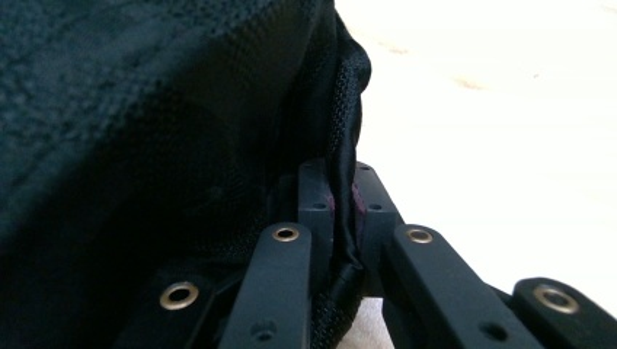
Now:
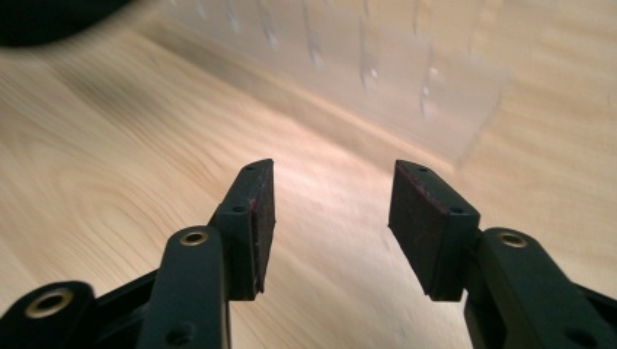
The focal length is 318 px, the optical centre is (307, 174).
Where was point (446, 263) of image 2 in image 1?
on the gripper
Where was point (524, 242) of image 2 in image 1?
on the gripper
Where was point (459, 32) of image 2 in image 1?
out of view
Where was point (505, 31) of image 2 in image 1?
out of view
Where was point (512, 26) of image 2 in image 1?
out of view
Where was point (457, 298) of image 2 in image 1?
on the gripper
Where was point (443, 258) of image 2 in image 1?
on the gripper
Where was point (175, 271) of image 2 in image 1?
on the gripper
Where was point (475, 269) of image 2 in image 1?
on the gripper
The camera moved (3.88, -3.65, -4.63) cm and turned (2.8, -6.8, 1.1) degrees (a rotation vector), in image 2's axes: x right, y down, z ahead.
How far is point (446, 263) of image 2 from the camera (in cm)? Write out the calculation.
Match in image 1: it moves with the camera, so can't triangulate
Depth by eye ≈ 7.7 cm
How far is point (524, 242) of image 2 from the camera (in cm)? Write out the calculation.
Match in image 1: it moves with the camera, so can't triangulate
Depth by eye ≈ 6.8 cm
